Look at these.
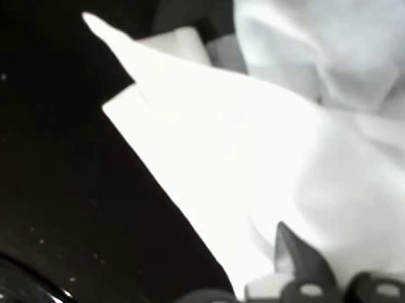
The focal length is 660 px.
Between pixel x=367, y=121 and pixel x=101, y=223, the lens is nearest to pixel x=367, y=121.
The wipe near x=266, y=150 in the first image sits 149 mm from the camera.
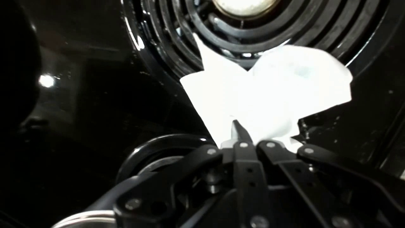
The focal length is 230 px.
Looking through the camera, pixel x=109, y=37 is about 238 mm away.
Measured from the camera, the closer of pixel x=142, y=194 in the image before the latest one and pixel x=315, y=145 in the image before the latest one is pixel x=315, y=145 in the image before the latest one.
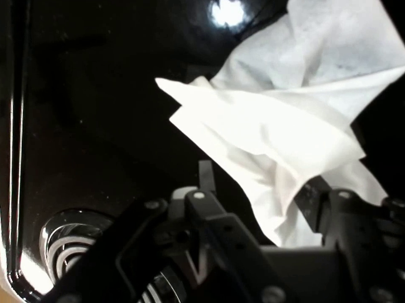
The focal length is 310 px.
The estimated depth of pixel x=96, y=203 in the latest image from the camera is 267 mm.
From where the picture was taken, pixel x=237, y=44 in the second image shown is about 193 mm away.
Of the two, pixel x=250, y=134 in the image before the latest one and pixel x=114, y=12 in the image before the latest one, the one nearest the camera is pixel x=250, y=134 in the image before the latest one.
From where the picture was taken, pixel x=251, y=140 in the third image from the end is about 152 mm away.
